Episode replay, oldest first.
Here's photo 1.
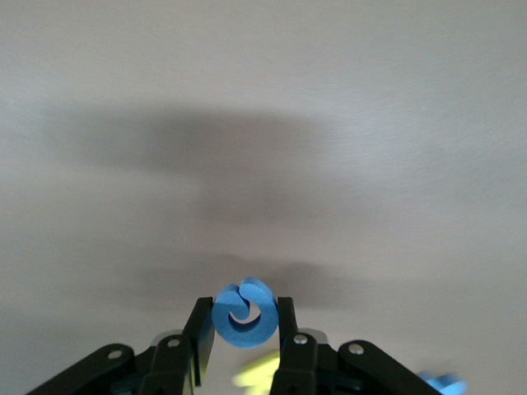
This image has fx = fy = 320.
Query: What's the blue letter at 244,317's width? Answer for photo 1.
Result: about 3.1 cm
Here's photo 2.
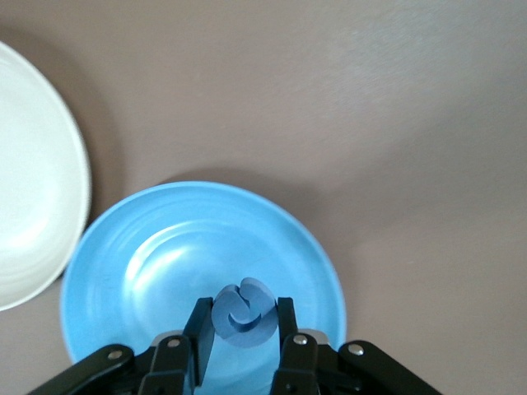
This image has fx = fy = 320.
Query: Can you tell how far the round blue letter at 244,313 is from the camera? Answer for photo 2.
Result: about 14.3 cm
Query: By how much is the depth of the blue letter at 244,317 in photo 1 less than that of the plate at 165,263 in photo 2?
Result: 9.6 cm
